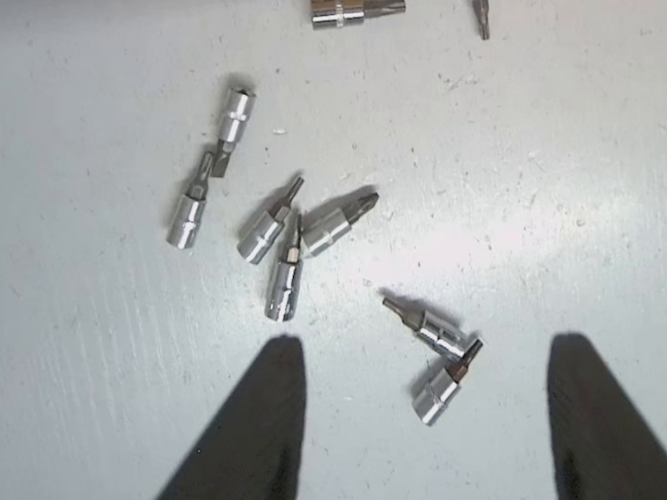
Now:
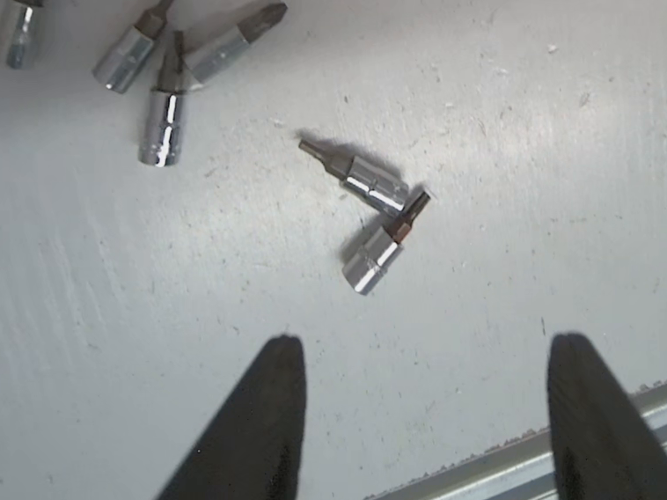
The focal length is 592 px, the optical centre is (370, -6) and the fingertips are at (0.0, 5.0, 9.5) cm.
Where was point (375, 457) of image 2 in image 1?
out of view
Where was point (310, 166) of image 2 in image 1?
[390, 318]
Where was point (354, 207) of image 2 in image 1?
[422, 351]
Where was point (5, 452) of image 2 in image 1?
out of view
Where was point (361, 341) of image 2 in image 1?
[423, 463]
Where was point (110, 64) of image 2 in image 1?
[250, 243]
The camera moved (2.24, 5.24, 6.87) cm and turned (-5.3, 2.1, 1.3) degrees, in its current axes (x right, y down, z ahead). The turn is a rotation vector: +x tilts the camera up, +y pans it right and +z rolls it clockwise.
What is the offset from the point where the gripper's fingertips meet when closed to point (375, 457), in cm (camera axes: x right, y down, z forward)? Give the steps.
Same point in image 1: out of view, so can't triangulate
Estimated depth ≈ 21.5 cm
Right of the camera ≈ 0.1 cm
Down from the camera ≈ 15.7 cm
From the fingertips = (right, down, depth) - fingertips = (0.1, 15.7, 21.5) - (0.0, 5.0, 9.5) = (0.1, 10.7, 12.0) cm
Would the fingertips close on that exact spot? no
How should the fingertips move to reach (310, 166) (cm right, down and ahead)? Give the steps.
Same point in image 1: (390, 318)
Lens distortion: small, but non-square pixels can throw off triangulation
Estimated depth ≈ 19.8 cm
Right of the camera ≈ -2.0 cm
Down from the camera ≈ 5.4 cm
From the fingertips = (right, down, depth) - fingertips = (-2.0, 5.4, 19.8) - (0.0, 5.0, 9.5) = (-2.0, 0.4, 10.3) cm
Would the fingertips close on that exact spot? no
